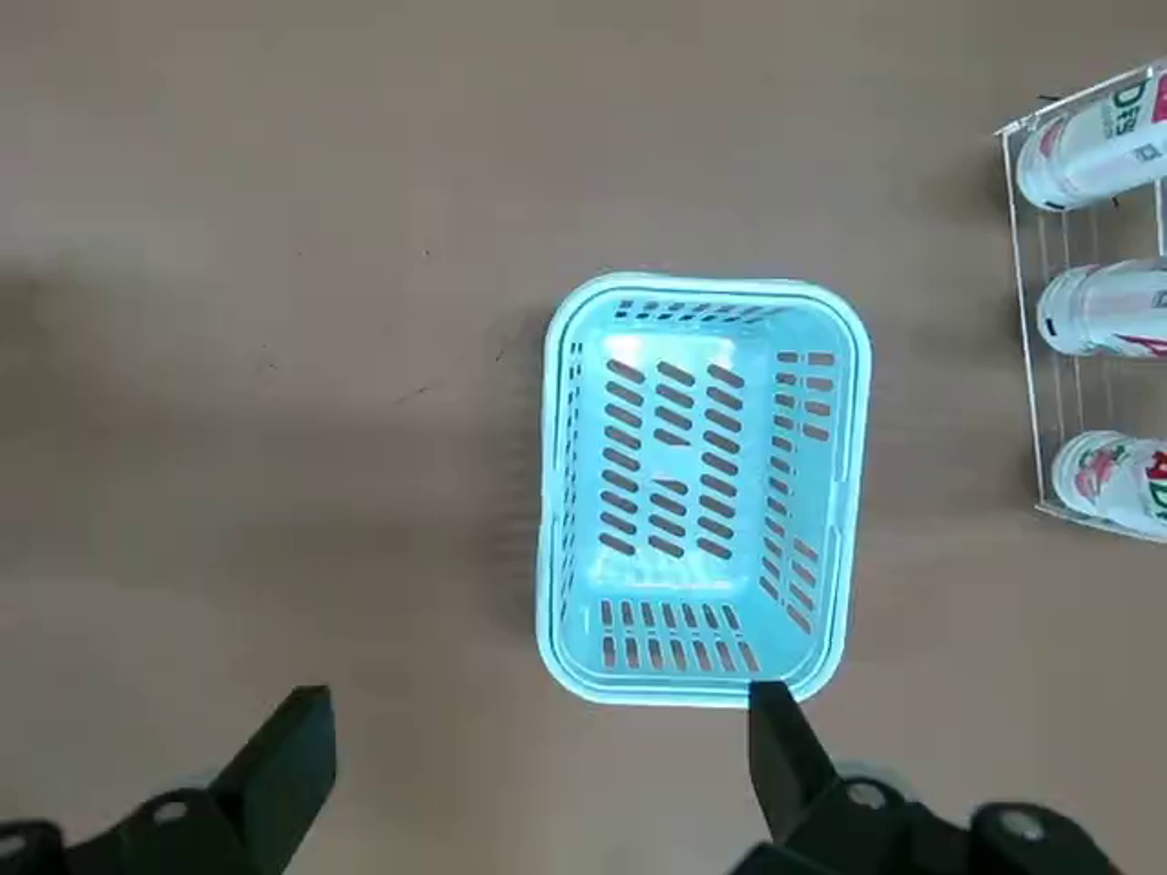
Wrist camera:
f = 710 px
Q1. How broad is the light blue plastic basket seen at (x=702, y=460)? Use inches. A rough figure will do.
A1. 8 in

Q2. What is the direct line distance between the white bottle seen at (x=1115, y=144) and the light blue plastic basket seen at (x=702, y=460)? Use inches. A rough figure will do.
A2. 13 in

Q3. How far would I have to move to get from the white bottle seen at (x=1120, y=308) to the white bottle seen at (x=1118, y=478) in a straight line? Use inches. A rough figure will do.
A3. 5 in

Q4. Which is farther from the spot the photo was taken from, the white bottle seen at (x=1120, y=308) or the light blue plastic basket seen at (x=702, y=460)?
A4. The light blue plastic basket

